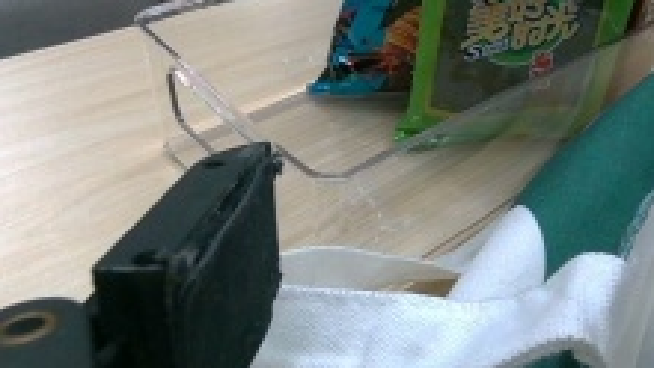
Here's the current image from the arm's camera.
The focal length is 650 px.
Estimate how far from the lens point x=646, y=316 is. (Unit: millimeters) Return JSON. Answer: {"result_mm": 234}
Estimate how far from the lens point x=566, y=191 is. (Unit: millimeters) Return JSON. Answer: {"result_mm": 177}
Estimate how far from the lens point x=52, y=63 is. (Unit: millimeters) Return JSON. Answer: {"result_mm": 428}
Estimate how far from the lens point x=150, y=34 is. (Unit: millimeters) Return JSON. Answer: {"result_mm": 300}
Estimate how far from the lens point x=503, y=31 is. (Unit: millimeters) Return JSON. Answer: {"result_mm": 301}
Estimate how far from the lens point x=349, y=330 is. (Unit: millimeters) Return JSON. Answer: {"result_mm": 143}
